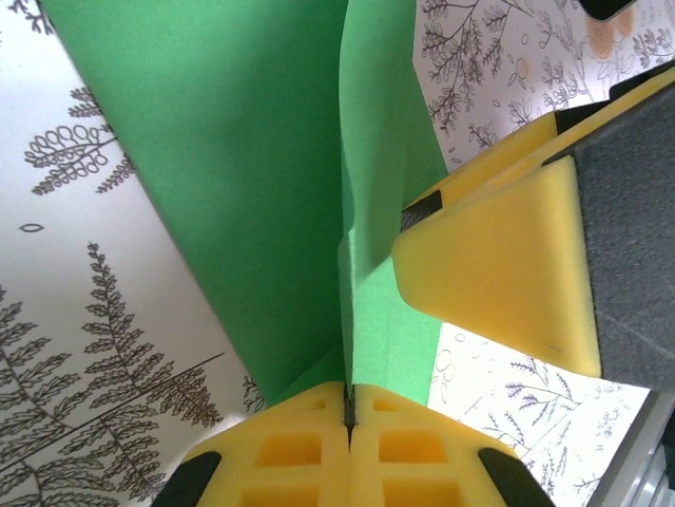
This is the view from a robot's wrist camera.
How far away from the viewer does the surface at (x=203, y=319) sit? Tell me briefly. Estimated at 3.8 in.
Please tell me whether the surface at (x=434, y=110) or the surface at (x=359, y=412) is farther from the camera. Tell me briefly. Looks like the surface at (x=434, y=110).
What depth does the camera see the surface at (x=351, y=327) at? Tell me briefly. Roughly 3.7 in from the viewpoint.
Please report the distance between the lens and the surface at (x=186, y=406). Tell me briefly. I'd estimate 3.7 in.
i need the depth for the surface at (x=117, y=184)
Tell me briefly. Roughly 3.3 in.
